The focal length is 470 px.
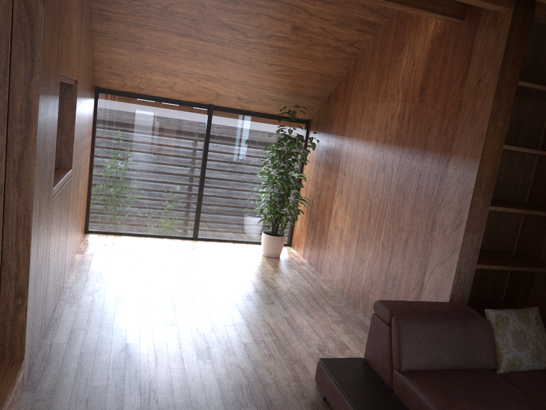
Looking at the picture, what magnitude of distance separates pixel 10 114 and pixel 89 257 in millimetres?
2565

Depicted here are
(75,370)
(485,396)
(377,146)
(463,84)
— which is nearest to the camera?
(485,396)

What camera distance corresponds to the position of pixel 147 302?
3.58 metres

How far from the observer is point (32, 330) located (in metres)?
2.45

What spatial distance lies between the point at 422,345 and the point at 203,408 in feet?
3.87

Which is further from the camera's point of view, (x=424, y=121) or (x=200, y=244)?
(x=200, y=244)

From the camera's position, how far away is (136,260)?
4.50 m

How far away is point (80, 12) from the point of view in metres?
3.15

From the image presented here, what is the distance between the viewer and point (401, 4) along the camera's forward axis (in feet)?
9.65

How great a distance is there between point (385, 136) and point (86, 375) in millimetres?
2777

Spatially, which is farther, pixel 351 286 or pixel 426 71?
pixel 351 286

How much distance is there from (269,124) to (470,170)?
118 inches

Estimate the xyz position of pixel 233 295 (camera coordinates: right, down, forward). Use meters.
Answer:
(-0.40, 0.74, 3.98)

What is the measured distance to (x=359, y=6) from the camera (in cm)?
388

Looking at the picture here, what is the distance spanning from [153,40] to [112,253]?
80.1 inches

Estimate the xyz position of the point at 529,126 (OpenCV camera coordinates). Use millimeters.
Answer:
(1777, -582, 3382)

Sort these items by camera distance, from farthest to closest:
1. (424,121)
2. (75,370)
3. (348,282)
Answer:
1. (348,282)
2. (424,121)
3. (75,370)

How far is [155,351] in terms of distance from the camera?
9.48 feet

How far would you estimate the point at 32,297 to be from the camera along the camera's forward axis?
2.35 meters

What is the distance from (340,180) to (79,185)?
2.41 metres

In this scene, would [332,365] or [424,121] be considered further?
[424,121]

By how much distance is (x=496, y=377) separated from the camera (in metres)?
2.54

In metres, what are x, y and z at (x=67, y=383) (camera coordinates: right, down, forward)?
(-1.10, 0.91, 2.45)
